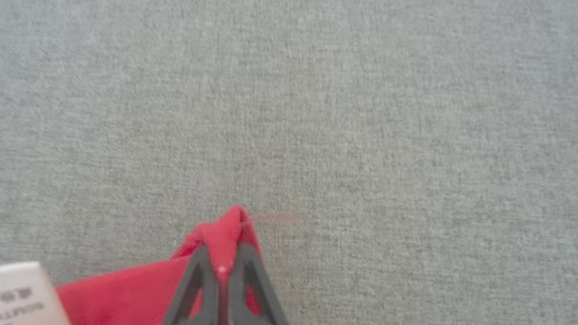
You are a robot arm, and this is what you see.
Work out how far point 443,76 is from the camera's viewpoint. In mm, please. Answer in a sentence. Point 443,76 is at a depth of 187 millimetres.
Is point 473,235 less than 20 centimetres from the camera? Yes.
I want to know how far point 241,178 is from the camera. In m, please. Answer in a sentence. The camera sees point 241,178 at a depth of 0.155 metres.
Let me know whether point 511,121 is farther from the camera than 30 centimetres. No.
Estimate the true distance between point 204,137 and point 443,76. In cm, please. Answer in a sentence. As the crow flies, point 204,137 to point 443,76 is 9.5 centimetres.
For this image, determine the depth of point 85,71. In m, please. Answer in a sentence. The camera is separated from point 85,71 by 0.171 metres.
